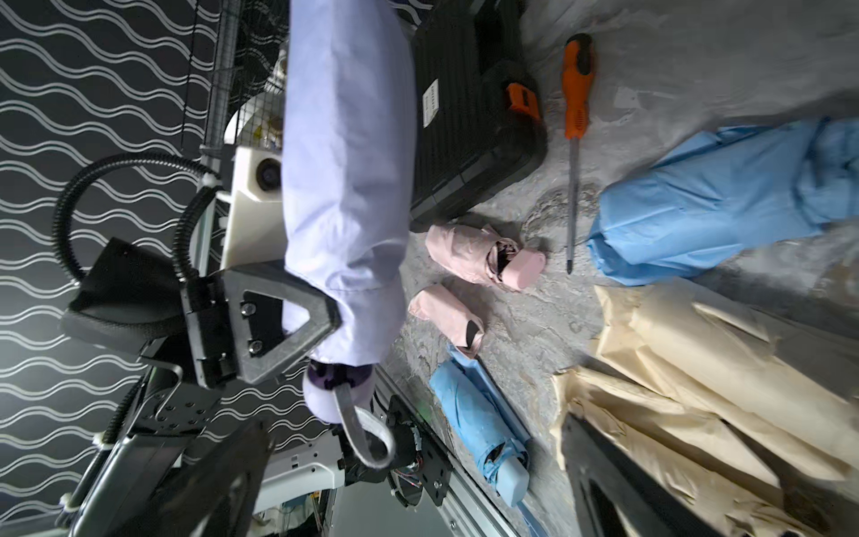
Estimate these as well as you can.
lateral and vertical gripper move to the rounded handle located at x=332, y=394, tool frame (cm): left by 5 / down by 4
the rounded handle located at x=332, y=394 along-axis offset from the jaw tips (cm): 5
